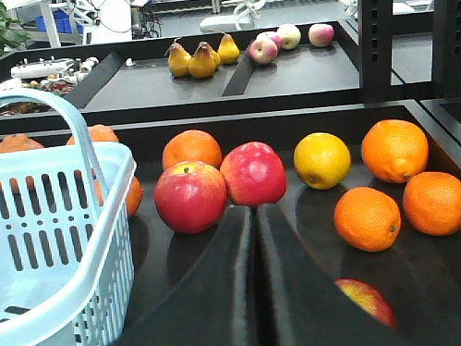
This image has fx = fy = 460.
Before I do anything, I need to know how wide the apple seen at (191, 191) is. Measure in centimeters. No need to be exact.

9 centimeters.

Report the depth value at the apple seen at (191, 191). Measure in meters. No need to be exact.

0.58 meters.

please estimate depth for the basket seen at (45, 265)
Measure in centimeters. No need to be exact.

52 centimeters.

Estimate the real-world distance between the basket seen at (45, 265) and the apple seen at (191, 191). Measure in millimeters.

181 millimeters.

